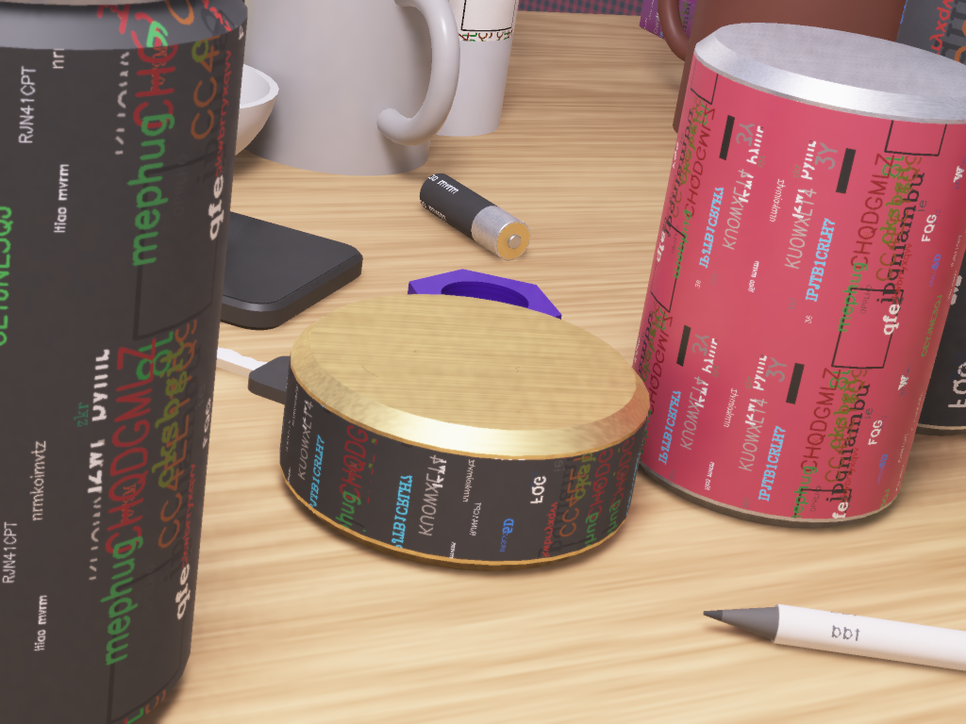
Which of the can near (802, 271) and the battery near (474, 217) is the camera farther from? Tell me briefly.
The battery is further away.
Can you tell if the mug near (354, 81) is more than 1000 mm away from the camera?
No.
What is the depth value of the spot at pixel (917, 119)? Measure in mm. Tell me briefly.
I'd say 370 mm.
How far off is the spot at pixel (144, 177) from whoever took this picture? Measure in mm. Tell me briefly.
Roughly 251 mm from the viewpoint.
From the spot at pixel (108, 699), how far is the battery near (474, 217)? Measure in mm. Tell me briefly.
It comes to 306 mm.
